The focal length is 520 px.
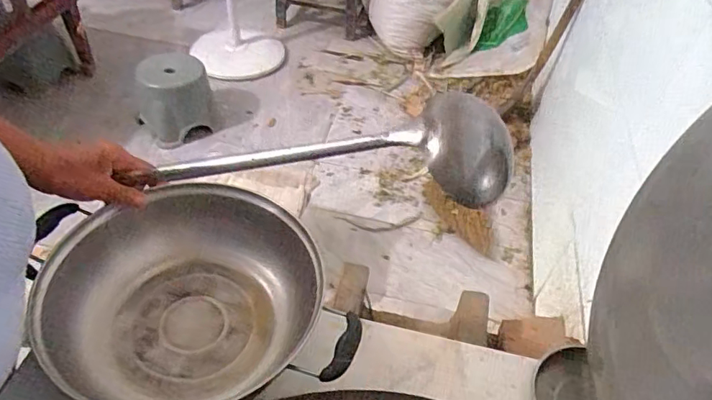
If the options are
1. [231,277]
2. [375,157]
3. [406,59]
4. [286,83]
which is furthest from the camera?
[406,59]

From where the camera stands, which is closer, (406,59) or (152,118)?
(152,118)

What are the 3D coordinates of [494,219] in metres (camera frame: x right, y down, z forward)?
(0.434, 0.062, 1.619)

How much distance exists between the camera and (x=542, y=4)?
6.813ft

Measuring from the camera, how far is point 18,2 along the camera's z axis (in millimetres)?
1791

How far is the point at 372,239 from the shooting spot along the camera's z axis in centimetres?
158.4

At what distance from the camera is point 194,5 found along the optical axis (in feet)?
7.89

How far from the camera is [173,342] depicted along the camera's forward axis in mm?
546

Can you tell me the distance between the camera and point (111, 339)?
53.5 centimetres

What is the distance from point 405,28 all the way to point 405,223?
3.366 ft

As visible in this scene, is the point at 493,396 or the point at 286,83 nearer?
the point at 493,396

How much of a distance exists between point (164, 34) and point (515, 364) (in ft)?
7.99

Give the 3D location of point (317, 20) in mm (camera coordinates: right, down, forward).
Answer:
(-179, -837, 2407)

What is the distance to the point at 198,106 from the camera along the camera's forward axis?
183.8 centimetres

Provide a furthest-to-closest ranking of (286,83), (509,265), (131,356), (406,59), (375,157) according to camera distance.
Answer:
(406,59) > (286,83) > (375,157) > (509,265) > (131,356)

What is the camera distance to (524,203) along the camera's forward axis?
66.49 inches

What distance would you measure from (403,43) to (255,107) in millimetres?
720

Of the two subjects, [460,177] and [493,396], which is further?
[493,396]

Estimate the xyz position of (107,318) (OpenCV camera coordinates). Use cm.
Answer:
(-26.5, 12.6, 55.0)

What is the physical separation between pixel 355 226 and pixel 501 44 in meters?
1.09

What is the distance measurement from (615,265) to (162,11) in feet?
8.25

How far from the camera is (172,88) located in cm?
178.6

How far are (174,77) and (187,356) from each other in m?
1.45
